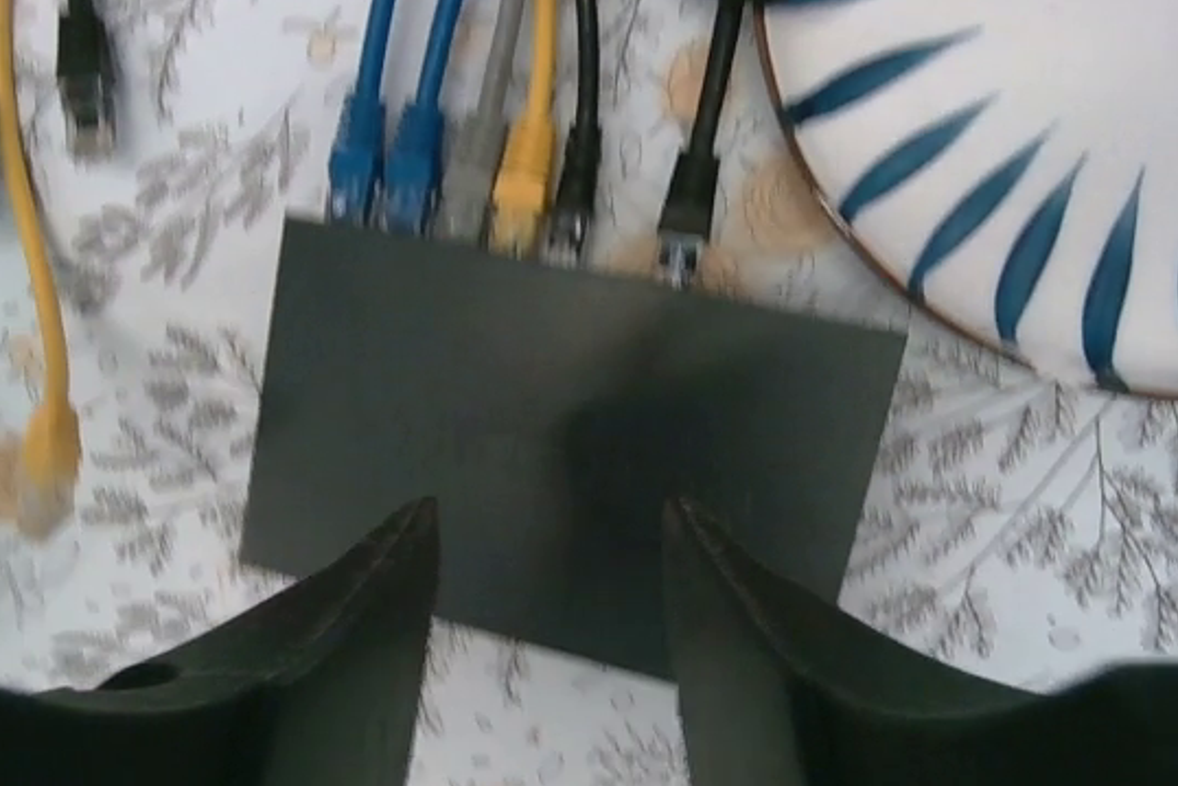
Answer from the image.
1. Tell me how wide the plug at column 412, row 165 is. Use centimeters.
Close to 1.4 centimeters.
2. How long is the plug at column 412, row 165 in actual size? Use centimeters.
Roughly 3.4 centimeters at its longest.
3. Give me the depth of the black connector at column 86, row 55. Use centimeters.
The black connector at column 86, row 55 sits about 24.4 centimeters away.
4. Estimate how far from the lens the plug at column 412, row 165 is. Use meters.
Approximately 0.225 meters.
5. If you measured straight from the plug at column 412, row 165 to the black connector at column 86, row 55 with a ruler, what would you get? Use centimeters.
roughly 10.6 centimeters
